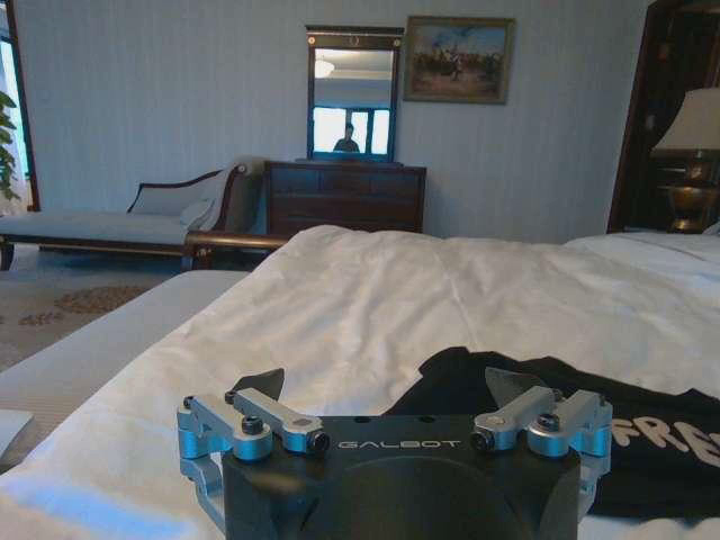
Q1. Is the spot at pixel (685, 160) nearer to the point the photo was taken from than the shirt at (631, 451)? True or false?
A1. False.

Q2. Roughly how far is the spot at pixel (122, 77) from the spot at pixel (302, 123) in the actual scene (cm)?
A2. 150.8 centimetres or so.

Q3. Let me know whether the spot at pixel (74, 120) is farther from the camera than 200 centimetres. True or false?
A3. True.

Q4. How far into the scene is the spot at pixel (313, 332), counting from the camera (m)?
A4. Around 0.714 metres.

